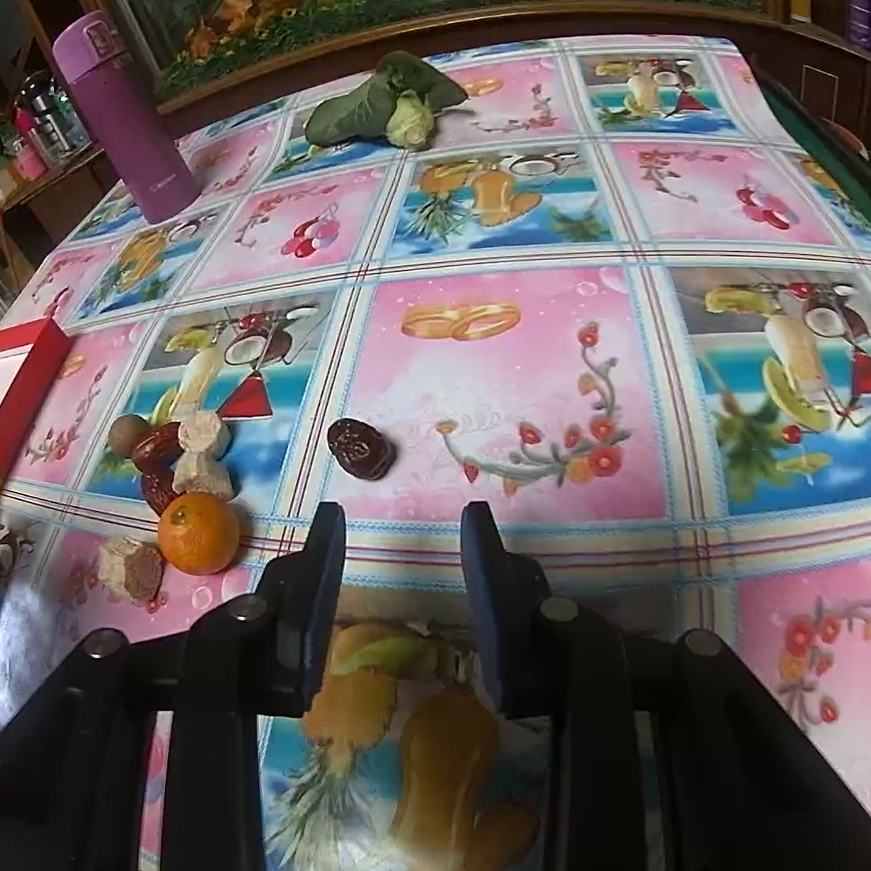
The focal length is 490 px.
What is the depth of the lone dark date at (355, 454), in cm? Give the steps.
True size ≈ 1.8 cm
Endpoints: (345, 471), (373, 427)
Size in pixels = √((373 − 345)² + (471 − 427)²) = 52 px
Depth = focal length × true size / size in pixels = 490 × 1.8 / 52 = 17.0 cm
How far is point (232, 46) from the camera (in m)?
1.00
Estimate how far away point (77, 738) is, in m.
0.04
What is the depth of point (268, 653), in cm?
6.9
